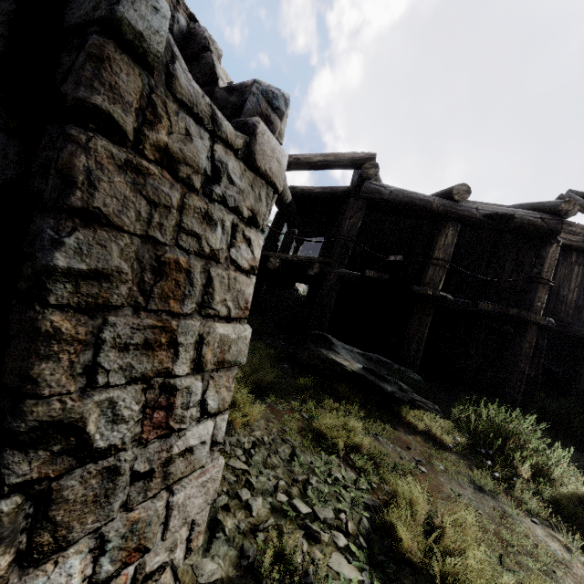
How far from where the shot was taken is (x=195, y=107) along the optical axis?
1.43 m

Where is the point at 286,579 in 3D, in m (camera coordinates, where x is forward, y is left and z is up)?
(1.90, 0.03, -1.87)

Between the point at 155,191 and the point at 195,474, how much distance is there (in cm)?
172

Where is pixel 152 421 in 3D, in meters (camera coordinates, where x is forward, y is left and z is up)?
(1.50, 0.72, -0.66)

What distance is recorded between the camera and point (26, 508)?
105cm

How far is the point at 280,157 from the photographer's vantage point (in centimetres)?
212

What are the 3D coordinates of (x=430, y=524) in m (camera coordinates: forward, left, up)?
(2.95, -1.40, -2.34)

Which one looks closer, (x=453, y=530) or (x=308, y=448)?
(x=453, y=530)

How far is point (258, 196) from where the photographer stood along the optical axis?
2.02 meters

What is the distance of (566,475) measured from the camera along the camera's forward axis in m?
4.84

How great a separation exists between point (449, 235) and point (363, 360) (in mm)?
3603

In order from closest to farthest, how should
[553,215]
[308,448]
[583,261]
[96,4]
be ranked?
[96,4], [308,448], [553,215], [583,261]

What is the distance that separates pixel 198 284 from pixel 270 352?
4.59 metres

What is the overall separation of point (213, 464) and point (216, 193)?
5.93 ft

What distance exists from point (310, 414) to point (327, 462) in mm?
913

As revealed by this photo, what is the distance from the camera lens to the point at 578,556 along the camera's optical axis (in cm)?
319

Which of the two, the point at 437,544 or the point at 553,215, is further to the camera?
the point at 553,215

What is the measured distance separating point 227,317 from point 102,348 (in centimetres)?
80

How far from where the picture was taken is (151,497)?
158cm

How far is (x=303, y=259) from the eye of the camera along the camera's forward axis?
7180 mm

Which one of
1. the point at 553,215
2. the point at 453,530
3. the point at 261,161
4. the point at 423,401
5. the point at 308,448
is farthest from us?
the point at 553,215

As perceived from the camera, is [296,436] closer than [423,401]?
Yes

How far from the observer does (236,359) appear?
2.04 meters
